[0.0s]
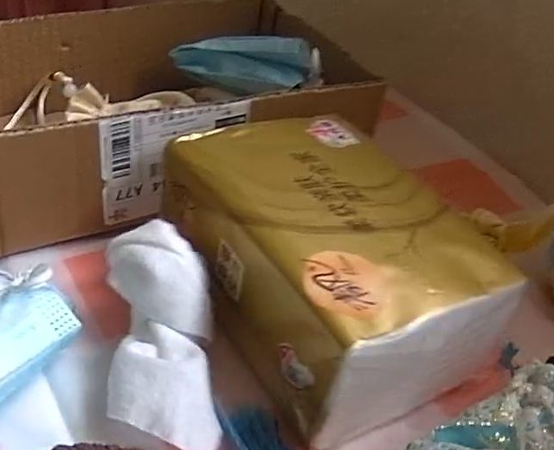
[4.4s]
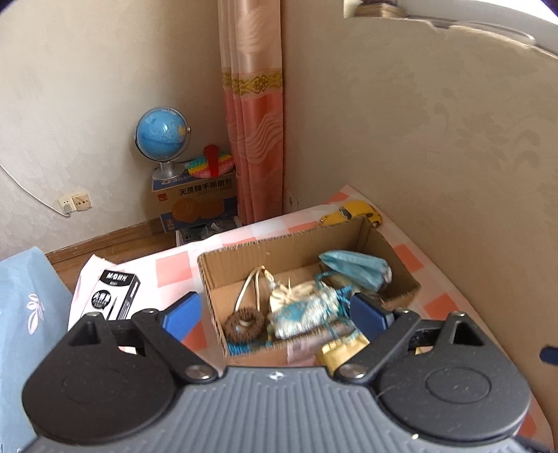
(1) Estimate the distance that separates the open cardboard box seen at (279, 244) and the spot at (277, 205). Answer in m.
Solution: 0.638 m
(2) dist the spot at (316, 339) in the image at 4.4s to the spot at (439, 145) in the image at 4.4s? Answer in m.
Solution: 0.312 m
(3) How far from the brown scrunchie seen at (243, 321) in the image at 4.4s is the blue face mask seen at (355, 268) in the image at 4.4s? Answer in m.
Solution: 0.148 m
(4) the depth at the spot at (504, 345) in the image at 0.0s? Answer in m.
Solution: 0.293 m
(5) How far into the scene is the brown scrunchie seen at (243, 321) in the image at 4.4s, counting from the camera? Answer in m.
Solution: 0.287 m
